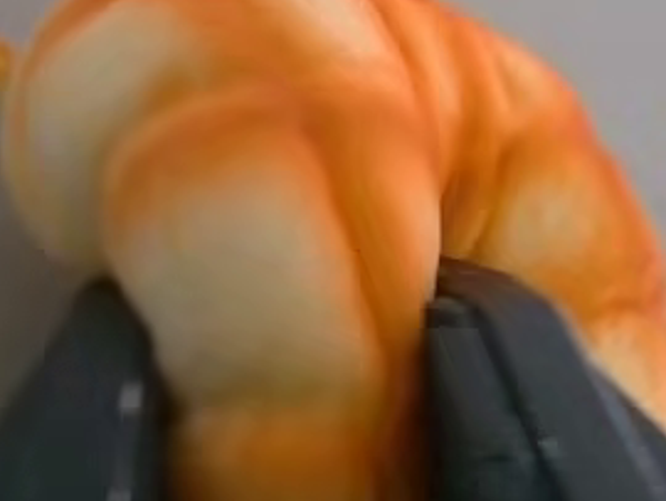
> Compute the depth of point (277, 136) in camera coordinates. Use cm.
Point (277, 136) sits about 7.1 centimeters away.
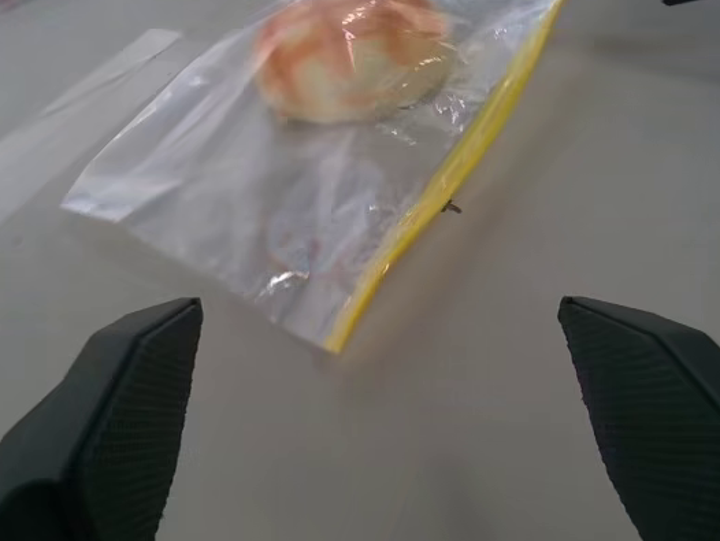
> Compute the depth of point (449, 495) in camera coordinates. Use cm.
Point (449, 495) sits about 12.9 centimeters away.
